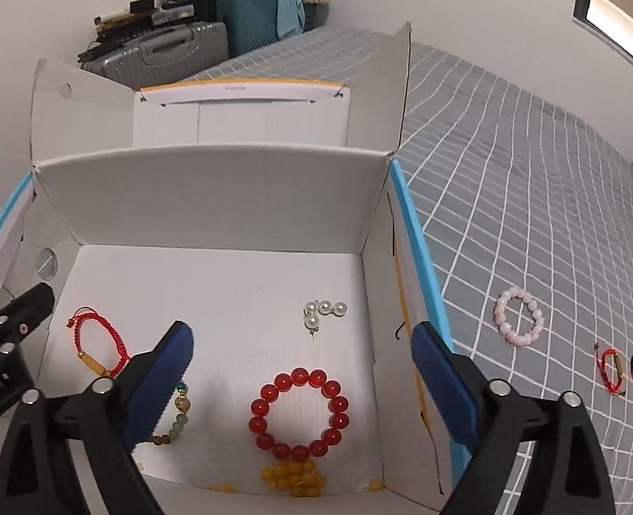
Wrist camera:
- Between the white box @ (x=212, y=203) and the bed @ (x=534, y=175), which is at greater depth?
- The bed
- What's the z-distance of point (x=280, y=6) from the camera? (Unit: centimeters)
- About 76.0 cm
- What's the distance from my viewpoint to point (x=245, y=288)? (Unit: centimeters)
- About 26.0 cm
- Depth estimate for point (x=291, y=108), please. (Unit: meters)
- About 0.388 m
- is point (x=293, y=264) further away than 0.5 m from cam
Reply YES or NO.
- NO
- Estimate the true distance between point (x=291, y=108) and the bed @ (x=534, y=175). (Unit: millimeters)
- About 519 mm
